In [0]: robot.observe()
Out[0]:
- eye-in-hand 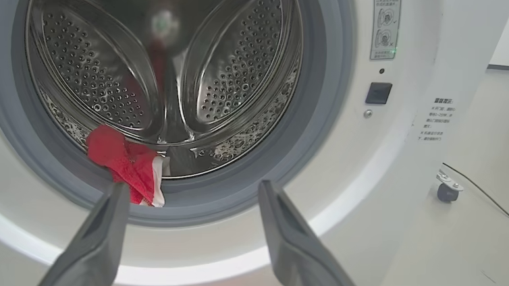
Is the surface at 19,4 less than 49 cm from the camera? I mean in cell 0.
Yes

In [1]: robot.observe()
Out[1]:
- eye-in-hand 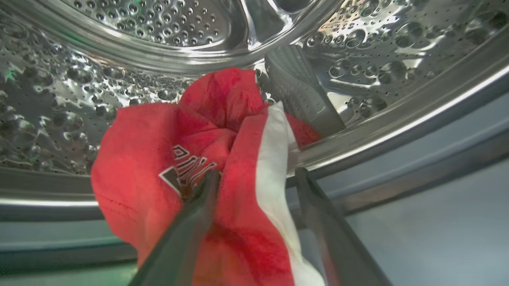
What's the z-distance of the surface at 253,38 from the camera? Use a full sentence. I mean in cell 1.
The distance from the camera to the surface at 253,38 is 26.8 cm.

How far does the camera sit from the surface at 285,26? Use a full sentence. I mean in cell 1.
The range from the camera to the surface at 285,26 is 25.5 cm.

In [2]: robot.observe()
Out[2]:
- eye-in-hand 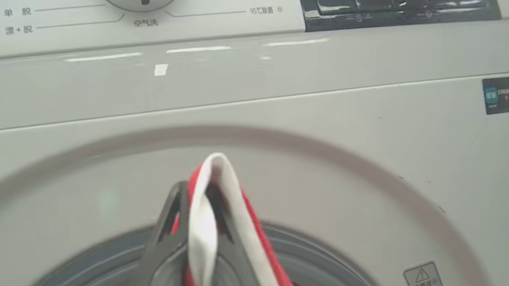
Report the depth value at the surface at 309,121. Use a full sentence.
The estimated depth of the surface at 309,121 from the camera is 19.6 cm.

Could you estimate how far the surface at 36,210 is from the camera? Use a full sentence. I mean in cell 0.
Along the camera's viewing axis, the surface at 36,210 is 27.8 cm out.

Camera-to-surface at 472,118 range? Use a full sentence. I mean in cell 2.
The surface at 472,118 appears at a camera distance of 23.1 cm.

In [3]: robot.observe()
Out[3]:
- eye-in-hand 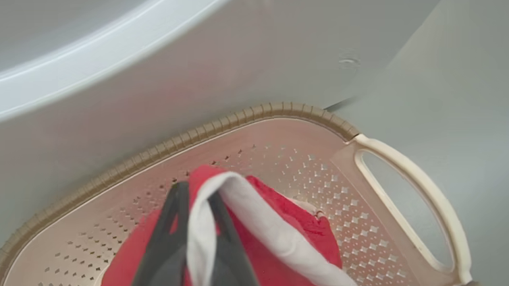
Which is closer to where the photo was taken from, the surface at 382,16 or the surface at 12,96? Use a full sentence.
Of the surface at 382,16 and the surface at 12,96, the one in front from the camera's view is the surface at 12,96.

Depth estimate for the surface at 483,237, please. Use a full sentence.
Judging by eye, the surface at 483,237 is 39.7 cm from the camera.

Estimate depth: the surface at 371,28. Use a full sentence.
In camera coordinates, the surface at 371,28 has a depth of 18.9 cm.

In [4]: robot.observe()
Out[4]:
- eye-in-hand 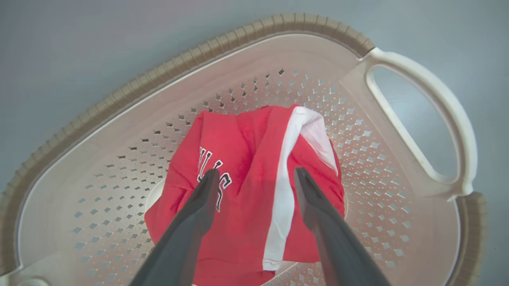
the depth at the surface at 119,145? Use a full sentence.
Relative to the camera, the surface at 119,145 sits at a depth of 12.1 cm.

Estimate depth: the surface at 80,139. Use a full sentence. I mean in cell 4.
The camera is separated from the surface at 80,139 by 9.8 cm.

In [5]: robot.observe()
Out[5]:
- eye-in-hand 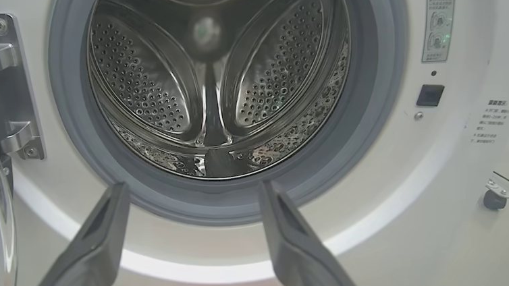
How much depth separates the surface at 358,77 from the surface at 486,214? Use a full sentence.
How much farther the surface at 486,214 is than the surface at 358,77 from the camera: 61.9 cm.

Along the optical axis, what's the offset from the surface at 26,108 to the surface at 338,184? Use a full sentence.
The surface at 338,184 sits deeper in the scene than the surface at 26,108, by 7.9 cm.

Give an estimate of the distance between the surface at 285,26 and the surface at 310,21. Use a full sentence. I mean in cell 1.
distance from the surface at 285,26 to the surface at 310,21 is roughly 3.1 cm

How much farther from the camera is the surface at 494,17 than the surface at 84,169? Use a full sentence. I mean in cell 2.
The depth of the surface at 494,17 minus the depth of the surface at 84,169 comes out to 7.2 cm.

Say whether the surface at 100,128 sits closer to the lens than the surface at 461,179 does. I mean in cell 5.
Yes

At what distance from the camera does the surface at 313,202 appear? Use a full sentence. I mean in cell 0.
The surface at 313,202 sits 33.2 cm from the camera.

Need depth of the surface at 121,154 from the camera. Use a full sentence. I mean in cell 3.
The distance between the camera and the surface at 121,154 comes out to 18.1 cm.

